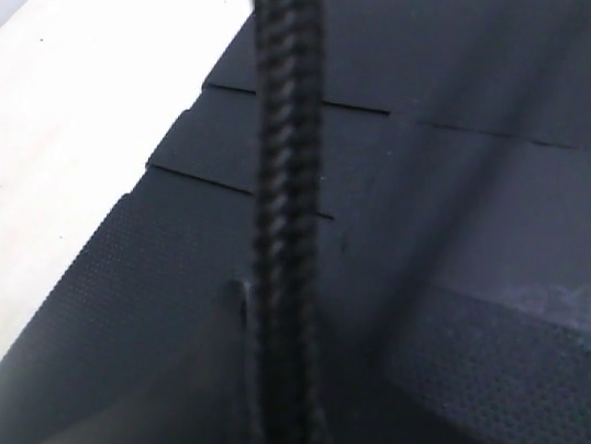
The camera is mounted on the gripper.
Depth of the surface at [361, 210] from the viewer?
Roughly 0.146 m.
Depth of the surface at [245, 202] from the viewer?
Maybe 0.158 m.
So how far away from us is the surface at [366, 328] in this picture?
0.129 m.
